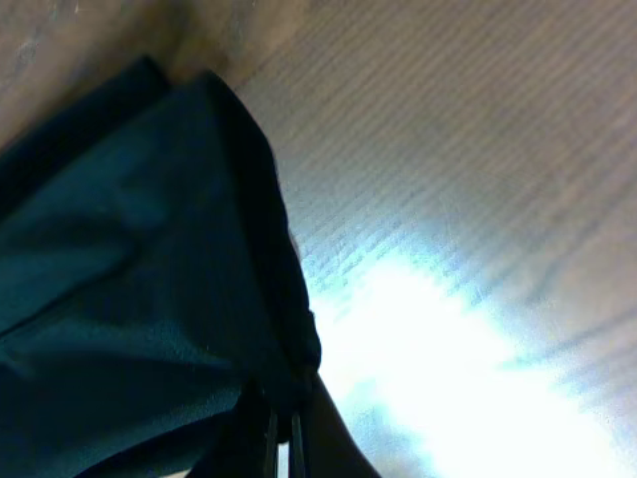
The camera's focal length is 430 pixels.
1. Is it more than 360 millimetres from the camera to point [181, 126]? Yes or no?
No
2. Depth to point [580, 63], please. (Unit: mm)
188
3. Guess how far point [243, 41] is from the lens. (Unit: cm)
16.9
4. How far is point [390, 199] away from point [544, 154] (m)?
0.072
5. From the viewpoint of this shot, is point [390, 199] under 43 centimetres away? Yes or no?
Yes
